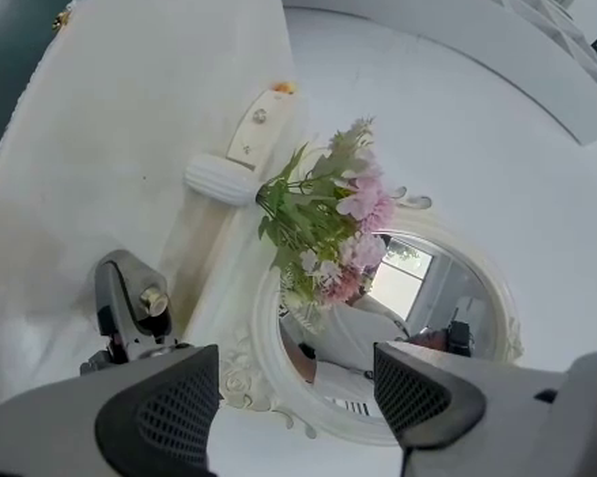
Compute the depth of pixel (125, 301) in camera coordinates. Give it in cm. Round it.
Pixel (125, 301) is at a depth of 17 centimeters.
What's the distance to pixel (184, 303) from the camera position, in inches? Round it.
Relative to the camera, pixel (184, 303) sits at a depth of 14 inches.
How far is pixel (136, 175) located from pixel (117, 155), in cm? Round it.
The vector from pixel (136, 175) to pixel (117, 155) has a length of 4 centimeters.
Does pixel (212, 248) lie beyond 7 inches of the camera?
Yes
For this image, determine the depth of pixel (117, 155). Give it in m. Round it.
Looking through the camera, pixel (117, 155) is about 0.17 meters away.
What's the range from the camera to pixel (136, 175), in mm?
The z-distance from the camera to pixel (136, 175) is 204 millimeters.
